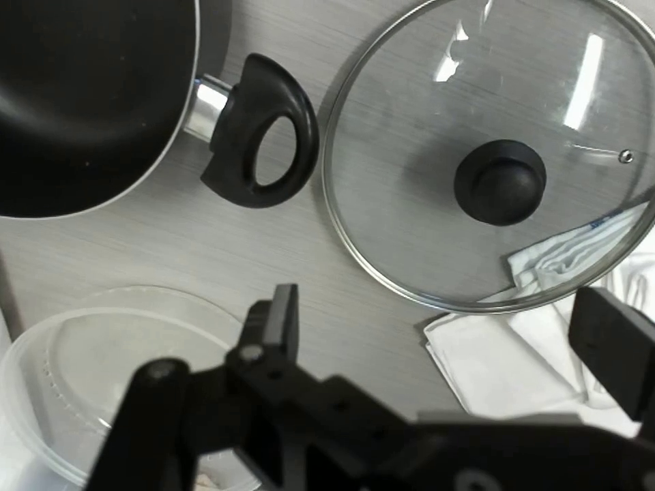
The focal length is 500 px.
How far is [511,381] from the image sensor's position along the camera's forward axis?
0.454 meters

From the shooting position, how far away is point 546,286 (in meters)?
0.388

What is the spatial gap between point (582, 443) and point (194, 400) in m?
0.076

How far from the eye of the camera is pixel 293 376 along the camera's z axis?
0.107m

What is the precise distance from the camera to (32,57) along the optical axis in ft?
1.171

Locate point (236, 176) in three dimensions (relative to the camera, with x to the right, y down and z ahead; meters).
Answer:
(-0.049, -0.037, 0.272)

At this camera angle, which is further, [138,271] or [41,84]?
[138,271]

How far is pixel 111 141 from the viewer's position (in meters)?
0.373

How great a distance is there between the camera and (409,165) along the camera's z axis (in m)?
0.373

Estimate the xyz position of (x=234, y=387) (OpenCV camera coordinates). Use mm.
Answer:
(-21, 31, 111)

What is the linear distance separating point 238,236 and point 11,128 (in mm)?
180

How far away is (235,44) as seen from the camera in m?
0.341

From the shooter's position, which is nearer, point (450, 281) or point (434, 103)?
point (434, 103)

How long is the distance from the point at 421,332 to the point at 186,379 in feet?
1.204

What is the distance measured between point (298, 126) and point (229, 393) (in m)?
0.171

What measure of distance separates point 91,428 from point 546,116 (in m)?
0.537

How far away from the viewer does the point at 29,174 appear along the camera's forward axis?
34.3cm

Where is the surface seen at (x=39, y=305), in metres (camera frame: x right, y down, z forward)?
(-0.270, 0.057, 0.476)

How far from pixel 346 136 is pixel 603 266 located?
8.49 inches

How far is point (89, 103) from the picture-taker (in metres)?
0.368

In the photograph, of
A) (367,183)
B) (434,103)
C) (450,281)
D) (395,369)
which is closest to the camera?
(434,103)

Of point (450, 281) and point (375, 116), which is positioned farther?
point (450, 281)

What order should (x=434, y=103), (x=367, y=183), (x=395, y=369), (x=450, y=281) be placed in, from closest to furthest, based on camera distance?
(x=434, y=103), (x=367, y=183), (x=450, y=281), (x=395, y=369)
